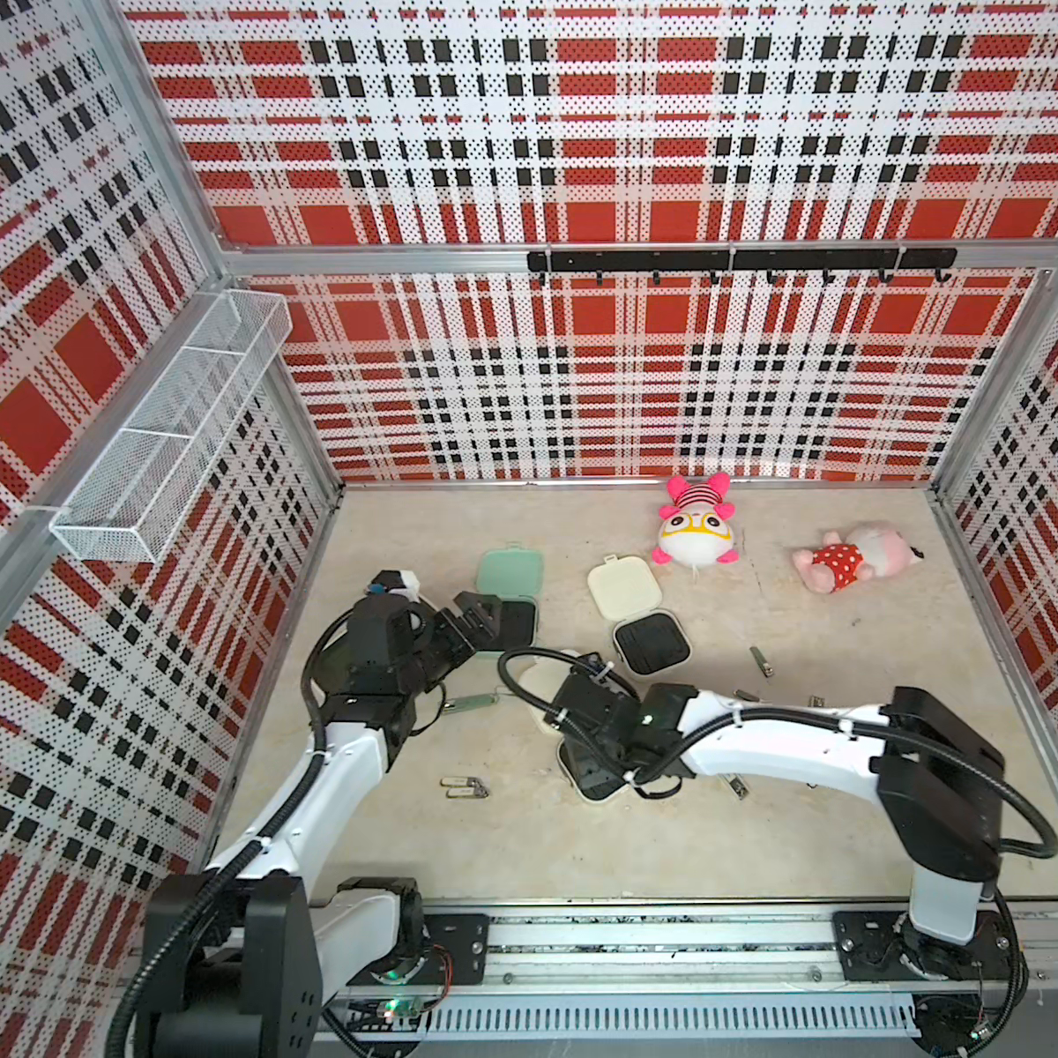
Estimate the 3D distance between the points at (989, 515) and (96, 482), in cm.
129.1
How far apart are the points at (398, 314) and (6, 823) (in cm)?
77.3
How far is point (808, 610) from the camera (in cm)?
106.1
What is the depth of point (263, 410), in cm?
105.7
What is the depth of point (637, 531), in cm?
116.3
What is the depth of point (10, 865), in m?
0.608
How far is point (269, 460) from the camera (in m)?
1.076
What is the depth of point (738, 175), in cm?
84.6
